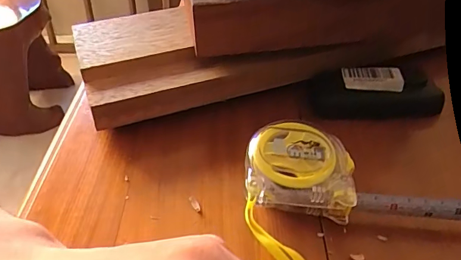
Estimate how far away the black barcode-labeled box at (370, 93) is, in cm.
35.3
